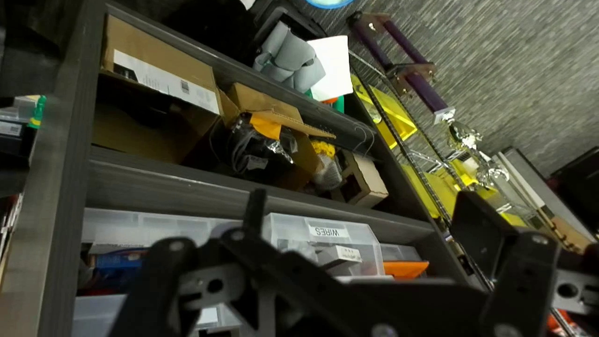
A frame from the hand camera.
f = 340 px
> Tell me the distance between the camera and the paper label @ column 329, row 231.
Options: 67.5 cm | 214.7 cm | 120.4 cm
67.5 cm
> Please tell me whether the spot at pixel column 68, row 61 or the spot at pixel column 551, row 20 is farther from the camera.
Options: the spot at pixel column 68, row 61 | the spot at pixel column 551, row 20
the spot at pixel column 551, row 20
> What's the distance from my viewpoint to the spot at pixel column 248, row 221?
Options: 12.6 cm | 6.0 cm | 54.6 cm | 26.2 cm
12.6 cm
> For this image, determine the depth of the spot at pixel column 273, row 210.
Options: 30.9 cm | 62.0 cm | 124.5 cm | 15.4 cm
62.0 cm
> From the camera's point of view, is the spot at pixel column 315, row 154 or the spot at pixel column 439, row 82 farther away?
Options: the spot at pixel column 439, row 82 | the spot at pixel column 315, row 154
the spot at pixel column 439, row 82
